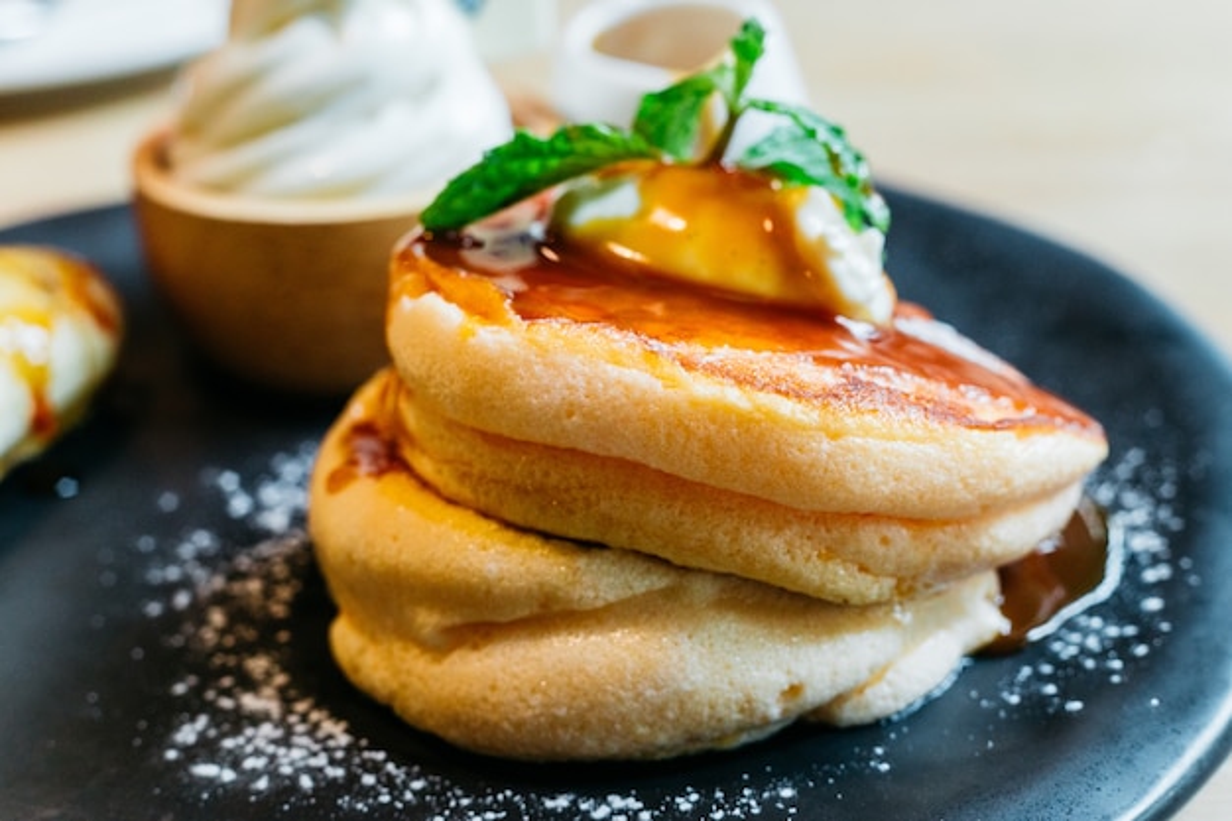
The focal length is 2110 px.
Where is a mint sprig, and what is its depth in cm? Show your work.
Pixel: (672, 142)
Edge pixels: (420, 217), (845, 134)
Apparent span = √((845 − 420)² + (217 − 134)²) = 433 px
Actual span ≈ 6.4 cm
Depth = focal length × actual span / apparent span = 2110 × 6.4 / 433 = 31.2 cm
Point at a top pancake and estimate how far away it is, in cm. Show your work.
Pixel: (725, 388)
Edge pixels: (388, 317), (1097, 459)
Apparent span = √((1097 − 388)² + (459 − 317)²) = 723 px
Actual span ≈ 9.9 cm
Depth = focal length × actual span / apparent span = 2110 × 9.9 / 723 = 28.9 cm
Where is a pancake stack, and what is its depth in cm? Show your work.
Pixel: (670, 503)
Edge pixels: (309, 503), (1071, 508)
Apparent span = √((1071 − 309)² + (508 − 503)²) = 762 px
Actual span ≈ 10.6 cm
Depth = focal length × actual span / apparent span = 2110 × 10.6 / 762 = 29.4 cm
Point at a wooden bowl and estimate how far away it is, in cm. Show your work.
Pixel: (270, 278)
Edge pixels: (136, 211), (384, 325)
Apparent span = √((384 − 136)² + (325 − 211)²) = 273 px
Actual span ≈ 5.0 cm
Depth = focal length × actual span / apparent span = 2110 × 5.0 / 273 = 38.6 cm
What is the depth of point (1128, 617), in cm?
31.5
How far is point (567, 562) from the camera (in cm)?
29.2
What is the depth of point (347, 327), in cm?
38.8
